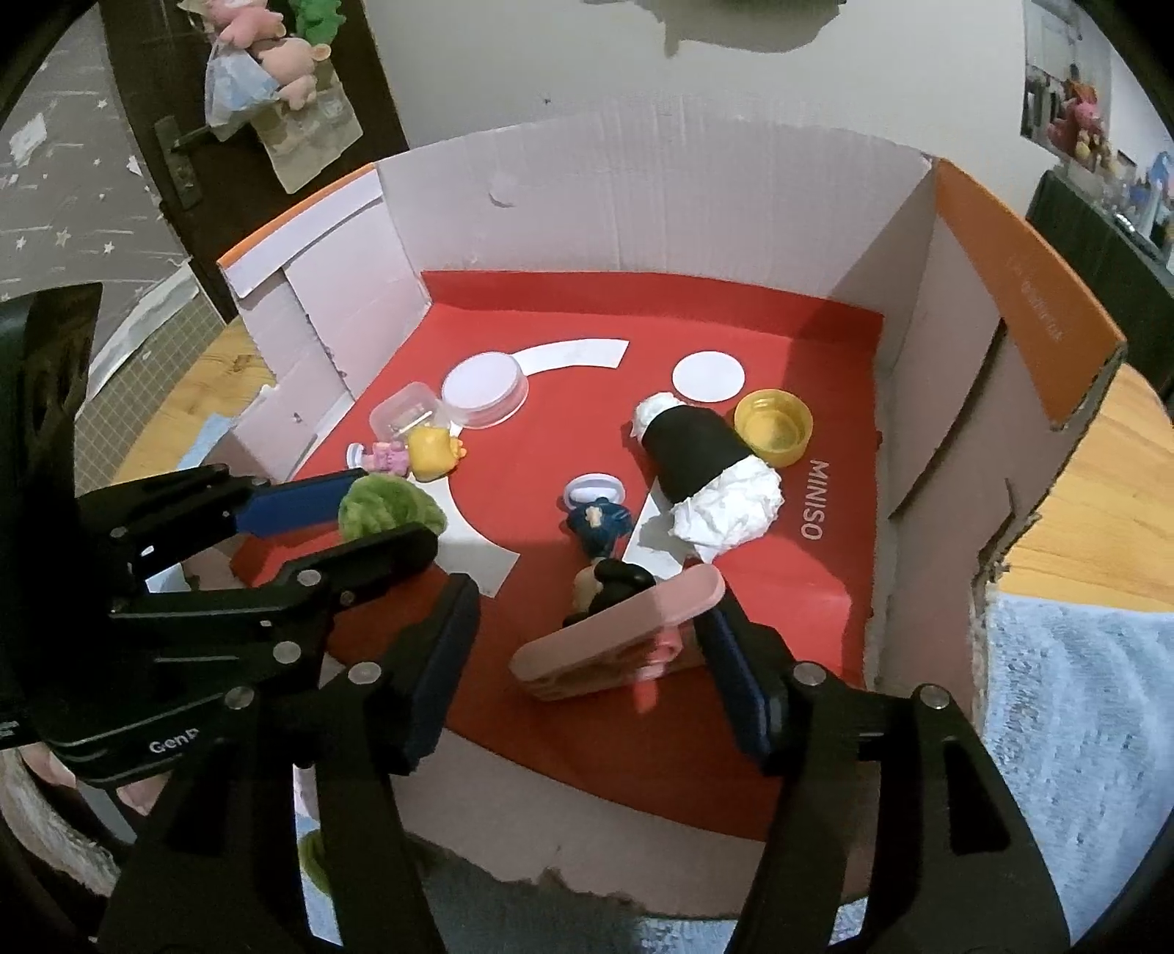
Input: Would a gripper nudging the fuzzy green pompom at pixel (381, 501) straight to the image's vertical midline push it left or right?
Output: right
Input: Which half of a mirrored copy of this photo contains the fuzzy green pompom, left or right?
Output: right
